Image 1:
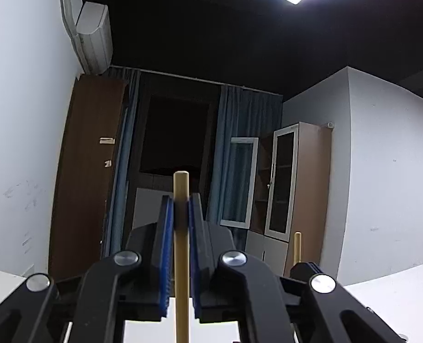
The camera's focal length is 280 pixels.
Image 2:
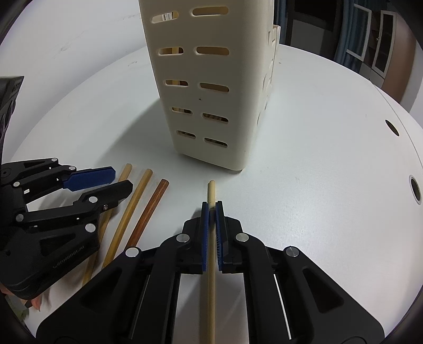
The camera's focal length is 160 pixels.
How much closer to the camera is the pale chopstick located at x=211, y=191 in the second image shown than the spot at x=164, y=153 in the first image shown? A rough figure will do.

3.2 meters

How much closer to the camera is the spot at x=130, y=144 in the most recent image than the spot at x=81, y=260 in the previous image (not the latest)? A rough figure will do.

1.9 meters

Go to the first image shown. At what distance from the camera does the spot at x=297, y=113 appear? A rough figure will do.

roughly 3.1 meters

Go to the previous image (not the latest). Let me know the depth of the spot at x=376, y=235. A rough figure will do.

roughly 2.2 meters

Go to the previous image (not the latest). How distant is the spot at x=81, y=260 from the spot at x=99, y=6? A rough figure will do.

roughly 2.0 meters

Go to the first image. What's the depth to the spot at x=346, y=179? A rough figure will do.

roughly 2.2 meters

